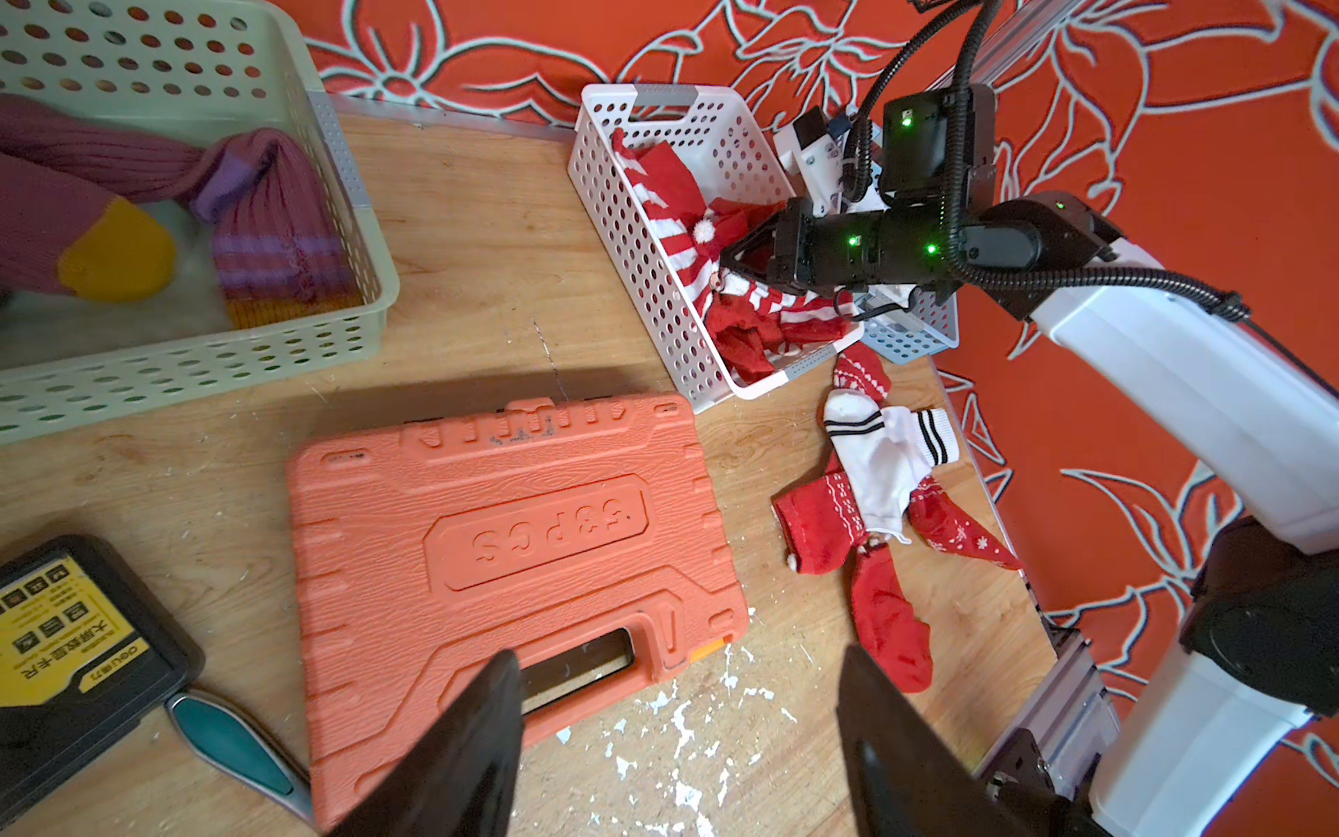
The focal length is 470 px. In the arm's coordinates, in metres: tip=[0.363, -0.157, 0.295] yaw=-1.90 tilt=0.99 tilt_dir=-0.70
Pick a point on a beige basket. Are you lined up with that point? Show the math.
Beige basket: pixel (217, 363)
Spot straight below the gripper: (482, 645)
Error right in the picture ~ -0.166 m
Error up in the picture ~ 0.133 m
Picture right, in the arm's axes = (cos(yaw), sin(yaw)) = (cos(-1.90), sin(-1.90)) = (-0.323, -0.946)
Picture up, in the arm's axes = (-sin(yaw), cos(yaw)) = (0.946, -0.323)
Move = error right * picture right + error up * picture up = -0.166 * (-0.323, -0.946) + 0.133 * (0.946, -0.323) = (0.179, 0.114) m
Goal = tip + move = (0.363, -0.157) + (0.179, 0.114) = (0.542, -0.043) m
Length of the move = sqrt(0.179**2 + 0.114**2) = 0.212 m
Lined up (within 0.02 m)? 0.212 >= 0.02, so no
